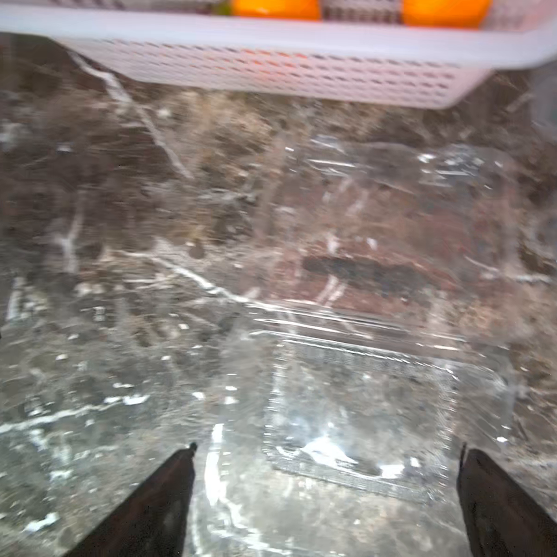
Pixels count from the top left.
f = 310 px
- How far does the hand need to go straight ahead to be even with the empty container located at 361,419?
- 11.0 cm or so.
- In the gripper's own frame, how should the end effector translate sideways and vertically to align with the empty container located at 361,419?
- Go 2.6 cm to the right and 10.5 cm down.
